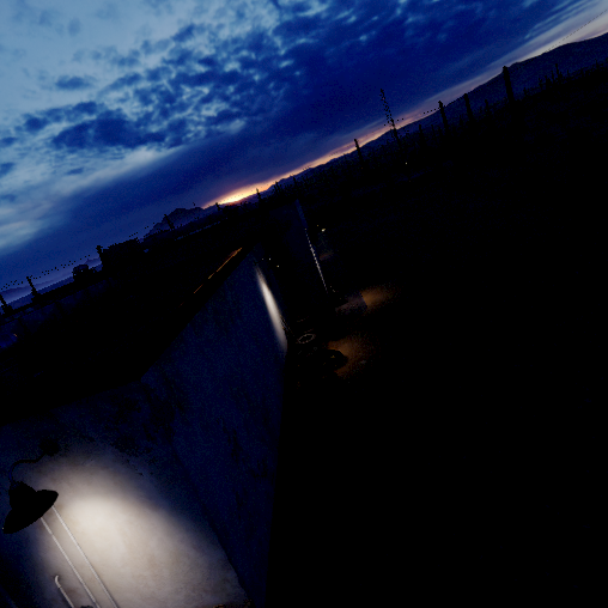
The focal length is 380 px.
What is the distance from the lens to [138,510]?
385cm

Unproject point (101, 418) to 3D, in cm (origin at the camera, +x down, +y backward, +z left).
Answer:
(111, -355, 196)

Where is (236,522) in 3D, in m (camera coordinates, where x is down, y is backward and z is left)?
(2.56, -4.45, 0.81)

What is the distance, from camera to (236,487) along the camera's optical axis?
4.76 m

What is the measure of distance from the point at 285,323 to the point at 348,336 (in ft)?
7.77

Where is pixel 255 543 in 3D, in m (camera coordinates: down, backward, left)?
(3.00, -4.77, 0.62)

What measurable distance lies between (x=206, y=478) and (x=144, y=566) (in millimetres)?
1189

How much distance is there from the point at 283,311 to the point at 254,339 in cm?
523

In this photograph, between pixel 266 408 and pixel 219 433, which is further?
pixel 266 408

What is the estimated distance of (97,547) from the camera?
3.99 m

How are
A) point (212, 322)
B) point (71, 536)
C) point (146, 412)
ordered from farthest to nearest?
point (212, 322) → point (71, 536) → point (146, 412)

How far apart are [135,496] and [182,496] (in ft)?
1.61

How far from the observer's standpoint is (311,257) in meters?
14.2

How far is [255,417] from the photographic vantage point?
645cm

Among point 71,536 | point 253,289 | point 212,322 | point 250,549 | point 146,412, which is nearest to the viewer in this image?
point 146,412

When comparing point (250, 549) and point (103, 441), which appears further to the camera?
point (250, 549)

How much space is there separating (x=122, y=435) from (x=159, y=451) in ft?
1.30

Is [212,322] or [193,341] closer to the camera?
[193,341]

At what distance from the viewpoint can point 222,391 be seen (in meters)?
5.36

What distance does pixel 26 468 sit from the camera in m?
3.71

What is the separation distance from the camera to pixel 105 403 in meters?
3.51

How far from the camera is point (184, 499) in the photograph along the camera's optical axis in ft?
12.5

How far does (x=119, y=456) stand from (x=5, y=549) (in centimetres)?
194
